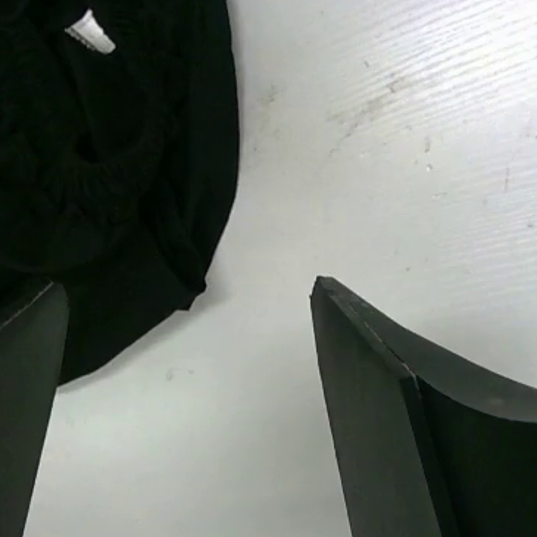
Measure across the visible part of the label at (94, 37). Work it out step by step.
True span ≈ 2.7 cm
Edge pixels: (78, 20), (109, 53)
Span in the image = √((109 - 78)² + (53 - 20)²) = 45 px
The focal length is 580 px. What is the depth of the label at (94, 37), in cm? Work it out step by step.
Distance from the camera = focal length · true span / span in the image = 580 · 2.7 / 45 = 34.8 cm
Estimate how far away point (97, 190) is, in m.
0.31
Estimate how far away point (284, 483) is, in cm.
32.3
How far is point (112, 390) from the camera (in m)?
0.37
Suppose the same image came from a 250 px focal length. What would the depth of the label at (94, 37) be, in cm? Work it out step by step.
Distance from the camera = focal length · true span / span in the image = 250 · 2.7 / 45 = 15.0 cm
